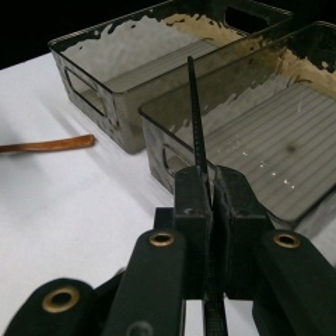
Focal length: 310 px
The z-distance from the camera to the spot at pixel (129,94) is 27.3cm.
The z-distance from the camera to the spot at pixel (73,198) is 29.1cm.
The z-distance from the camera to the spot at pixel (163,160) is 25.9cm.
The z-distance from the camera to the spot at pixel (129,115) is 28.9cm.
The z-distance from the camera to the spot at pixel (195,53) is 46.4cm.
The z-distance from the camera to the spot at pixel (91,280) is 23.2cm.
